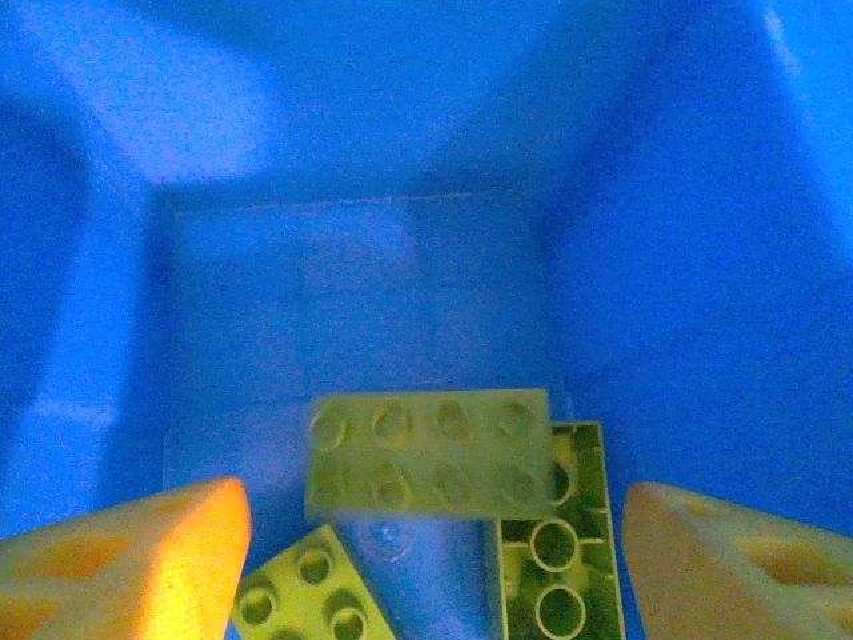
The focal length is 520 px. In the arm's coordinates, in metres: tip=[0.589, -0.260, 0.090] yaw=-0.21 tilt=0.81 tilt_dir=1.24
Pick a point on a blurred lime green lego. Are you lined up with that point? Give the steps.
Blurred lime green lego: at (429, 455)
Where the gripper would land if lowered straight down: (415, 506)
Offset right in the picture ≈ 0.004 m
Offset up in the picture ≈ 0.012 m
Picture right, in the arm's axes = (cos(yaw), sin(yaw)) = (cos(-0.21), sin(-0.21)) = (0.978, -0.208)
Picture up, in the arm's axes = (-sin(yaw), cos(yaw)) = (0.208, 0.978)
Move = offset right · picture right + offset up · picture up = 0.004 · (0.978, -0.208) + 0.012 · (0.208, 0.978) = (0.006, 0.011) m
New position = tip + move = (0.589, -0.260) + (0.006, 0.011) = (0.595, -0.249) m
Distance to move = √(0.006² + 0.011²) = 0.013 m
Lined up (within 0.02 m)? 0.013 < 0.02, so yes
